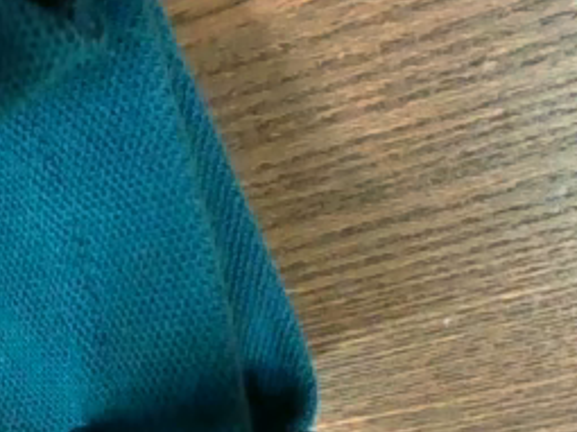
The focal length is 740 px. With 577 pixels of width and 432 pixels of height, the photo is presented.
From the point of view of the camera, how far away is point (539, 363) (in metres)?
0.111

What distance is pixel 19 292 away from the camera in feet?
0.311

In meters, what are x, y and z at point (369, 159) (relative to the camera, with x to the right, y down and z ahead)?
(0.010, -0.007, 0.097)

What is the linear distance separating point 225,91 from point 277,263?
0.085 ft

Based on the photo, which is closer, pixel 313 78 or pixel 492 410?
pixel 313 78

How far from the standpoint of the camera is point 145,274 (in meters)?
0.091

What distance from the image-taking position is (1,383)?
10.1cm

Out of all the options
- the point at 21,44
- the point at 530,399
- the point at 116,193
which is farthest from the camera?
the point at 530,399

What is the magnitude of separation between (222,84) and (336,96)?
0.047 feet

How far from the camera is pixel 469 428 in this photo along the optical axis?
0.383 feet

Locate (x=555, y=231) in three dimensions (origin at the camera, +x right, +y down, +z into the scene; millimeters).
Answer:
(35, 2, 102)

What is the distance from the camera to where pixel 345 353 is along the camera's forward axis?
11.1 centimetres

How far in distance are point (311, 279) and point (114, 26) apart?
46 mm

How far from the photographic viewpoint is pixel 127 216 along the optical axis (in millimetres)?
89

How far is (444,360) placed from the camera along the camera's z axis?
0.111 metres

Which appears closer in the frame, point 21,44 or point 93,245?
point 21,44

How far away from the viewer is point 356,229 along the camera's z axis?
4.00 inches

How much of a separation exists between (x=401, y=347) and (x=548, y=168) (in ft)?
0.108

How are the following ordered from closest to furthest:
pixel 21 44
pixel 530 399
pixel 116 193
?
1. pixel 21 44
2. pixel 116 193
3. pixel 530 399

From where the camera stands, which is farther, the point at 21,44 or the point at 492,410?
the point at 492,410

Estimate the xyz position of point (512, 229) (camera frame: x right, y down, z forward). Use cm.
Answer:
(2.9, 0.2, 10.1)

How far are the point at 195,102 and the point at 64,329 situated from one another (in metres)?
0.035
